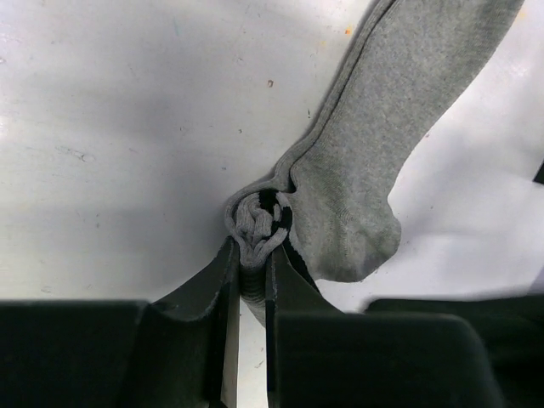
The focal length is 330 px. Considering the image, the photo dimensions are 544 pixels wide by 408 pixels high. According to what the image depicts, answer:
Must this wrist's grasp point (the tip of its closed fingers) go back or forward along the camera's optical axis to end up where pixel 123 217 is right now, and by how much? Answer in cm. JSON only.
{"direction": "back", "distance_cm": 2.1}

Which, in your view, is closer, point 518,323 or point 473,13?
point 518,323

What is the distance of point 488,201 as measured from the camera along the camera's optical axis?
0.30 metres

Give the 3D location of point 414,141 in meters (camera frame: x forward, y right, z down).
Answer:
(0.198, 0.086, -0.039)

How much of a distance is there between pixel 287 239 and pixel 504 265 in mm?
397

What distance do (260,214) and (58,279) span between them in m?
0.08

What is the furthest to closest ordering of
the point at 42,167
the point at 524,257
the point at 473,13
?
the point at 524,257 > the point at 473,13 > the point at 42,167

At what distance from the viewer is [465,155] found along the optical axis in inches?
9.66

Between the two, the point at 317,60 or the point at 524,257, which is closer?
the point at 317,60

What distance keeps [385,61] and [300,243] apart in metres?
0.10

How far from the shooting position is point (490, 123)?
9.58 inches

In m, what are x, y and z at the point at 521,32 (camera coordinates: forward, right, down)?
(0.213, 0.162, -0.112)

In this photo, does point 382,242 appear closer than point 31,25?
No

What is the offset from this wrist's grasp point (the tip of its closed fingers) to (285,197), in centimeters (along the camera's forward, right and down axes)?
(0.7, 1.3, -2.2)

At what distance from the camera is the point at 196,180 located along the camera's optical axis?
13.8 cm

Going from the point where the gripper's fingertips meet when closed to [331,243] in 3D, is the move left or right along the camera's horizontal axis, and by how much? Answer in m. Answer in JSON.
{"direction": "right", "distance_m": 0.040}

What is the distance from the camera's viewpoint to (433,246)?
0.932 ft

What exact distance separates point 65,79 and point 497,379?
0.751 feet

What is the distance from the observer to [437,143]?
0.718 ft

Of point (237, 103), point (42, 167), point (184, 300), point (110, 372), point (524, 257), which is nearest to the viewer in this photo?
point (110, 372)

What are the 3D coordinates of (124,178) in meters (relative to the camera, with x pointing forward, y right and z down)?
(0.122, -0.054, -0.010)

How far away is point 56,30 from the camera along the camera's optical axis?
94mm

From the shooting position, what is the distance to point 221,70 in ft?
0.41

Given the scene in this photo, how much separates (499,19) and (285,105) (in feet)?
0.46

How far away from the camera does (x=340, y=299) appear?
0.789 feet

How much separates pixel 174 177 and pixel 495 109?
0.771 ft

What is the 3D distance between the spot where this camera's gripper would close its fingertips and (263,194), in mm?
24
